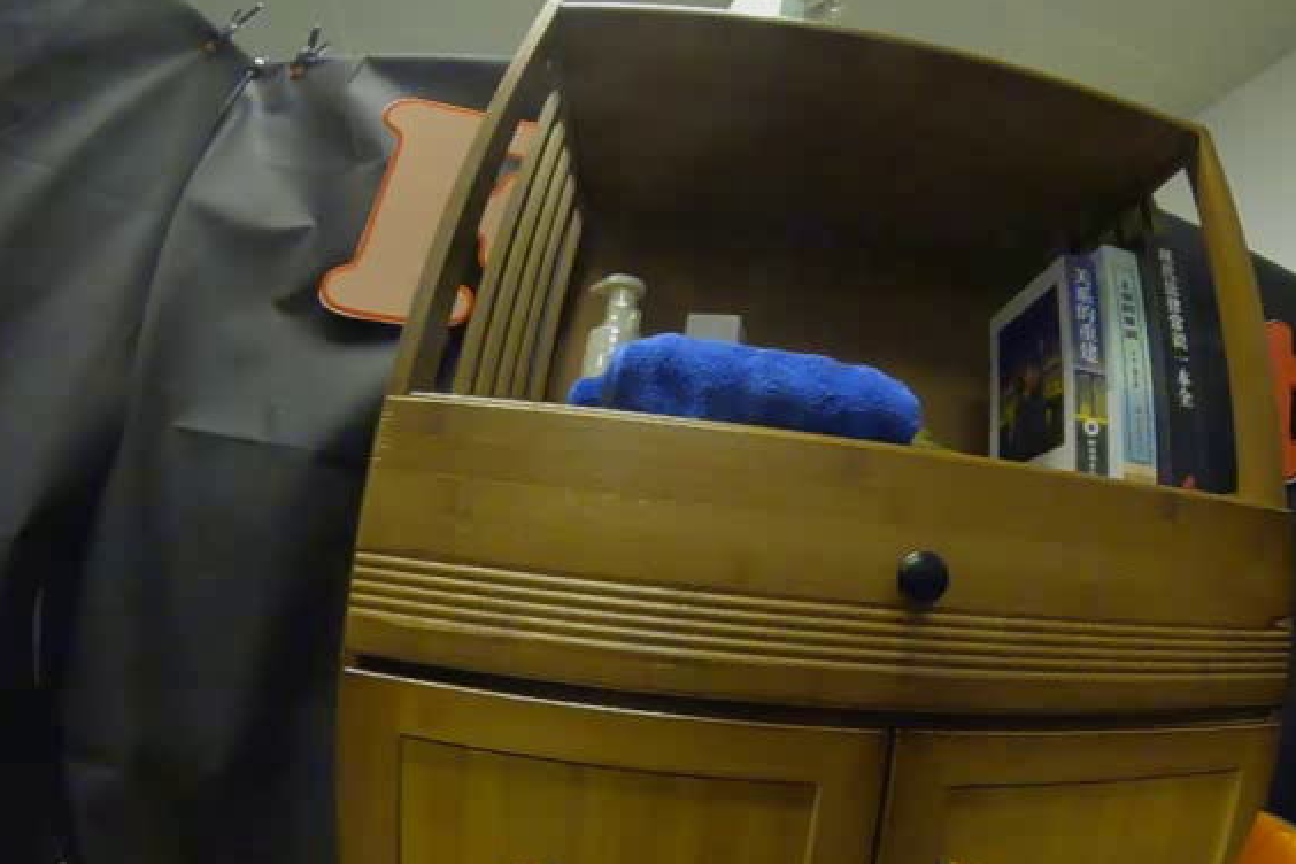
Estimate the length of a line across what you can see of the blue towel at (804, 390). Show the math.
Actual span: about 17.2 cm
Endpoints: (602, 367), (919, 404)
Span in the image = sqrt((919 - 602)^2 + (404 - 367)^2) = 319 px
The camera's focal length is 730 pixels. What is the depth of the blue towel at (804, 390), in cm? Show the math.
Distance = focal length * actual span / span in the image = 730 * 17.2 / 319 = 39.4 cm
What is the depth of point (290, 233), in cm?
64.0
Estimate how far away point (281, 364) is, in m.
0.62
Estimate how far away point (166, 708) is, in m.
0.51
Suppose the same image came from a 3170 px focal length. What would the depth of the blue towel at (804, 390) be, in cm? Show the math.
Distance = focal length * actual span / span in the image = 3170 * 17.2 / 319 = 170.9 cm
